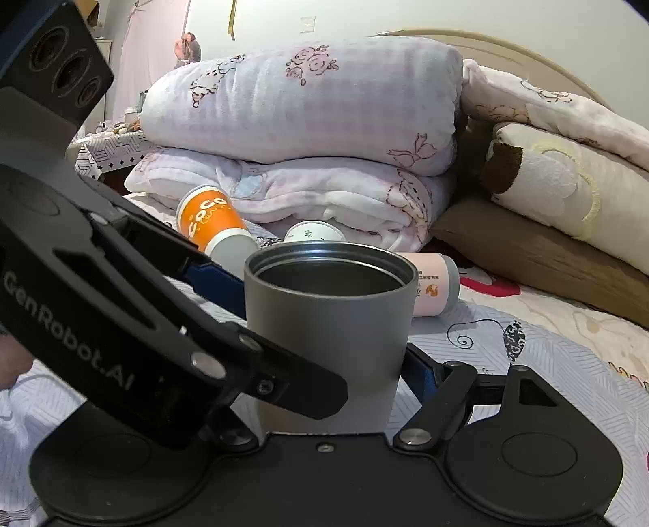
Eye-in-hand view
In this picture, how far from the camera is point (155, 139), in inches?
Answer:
20.3 in.
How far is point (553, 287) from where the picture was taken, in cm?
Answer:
38.1 cm.
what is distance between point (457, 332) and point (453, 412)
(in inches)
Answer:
9.0 in.
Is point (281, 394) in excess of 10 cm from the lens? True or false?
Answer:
False.
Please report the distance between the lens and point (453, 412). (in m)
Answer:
0.065 m.
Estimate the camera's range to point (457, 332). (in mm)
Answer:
271 mm.
